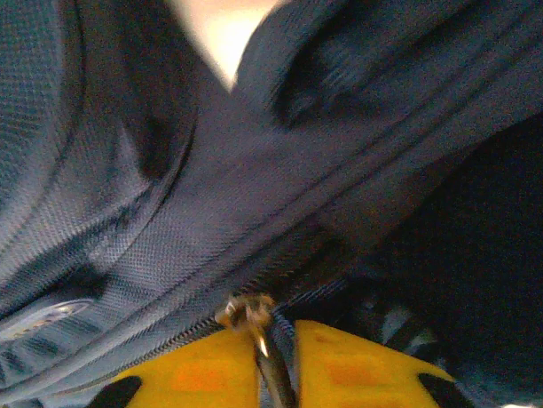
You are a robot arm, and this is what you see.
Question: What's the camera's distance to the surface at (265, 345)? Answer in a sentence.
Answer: Its depth is about 7.7 cm.

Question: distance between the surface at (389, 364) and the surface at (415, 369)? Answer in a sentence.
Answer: I'd say 0.5 cm.

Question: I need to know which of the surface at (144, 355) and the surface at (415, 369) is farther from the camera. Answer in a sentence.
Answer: The surface at (144, 355) is deeper.

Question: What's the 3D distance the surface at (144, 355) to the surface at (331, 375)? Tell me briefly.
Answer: approx 7.1 cm

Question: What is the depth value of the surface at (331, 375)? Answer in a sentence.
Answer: The depth is 6.3 cm.

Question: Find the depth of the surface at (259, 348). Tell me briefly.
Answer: Somewhere near 7.7 cm.

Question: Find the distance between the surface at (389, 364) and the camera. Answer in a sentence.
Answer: I'd estimate 6.7 cm.

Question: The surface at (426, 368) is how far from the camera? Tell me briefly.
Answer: Maybe 6.4 cm.

